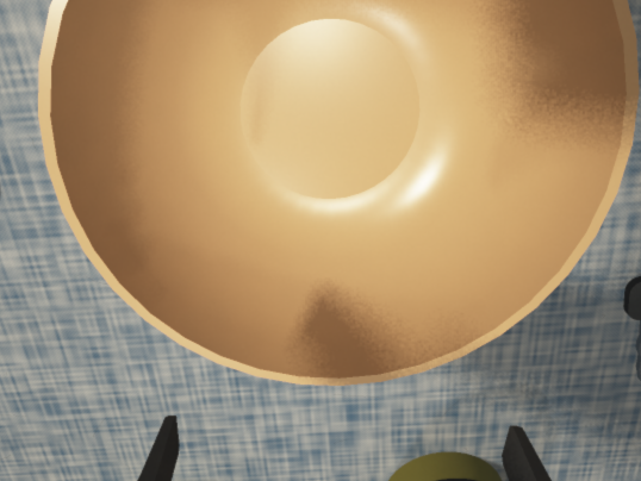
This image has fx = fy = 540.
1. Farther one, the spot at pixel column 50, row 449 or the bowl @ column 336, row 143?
the spot at pixel column 50, row 449
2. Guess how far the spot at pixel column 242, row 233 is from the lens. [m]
0.190 m
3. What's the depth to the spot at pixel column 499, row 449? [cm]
25.3 cm
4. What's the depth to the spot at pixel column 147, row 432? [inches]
9.7 in
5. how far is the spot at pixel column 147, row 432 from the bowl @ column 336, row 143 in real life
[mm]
160 mm
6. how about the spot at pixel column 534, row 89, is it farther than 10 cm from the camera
yes
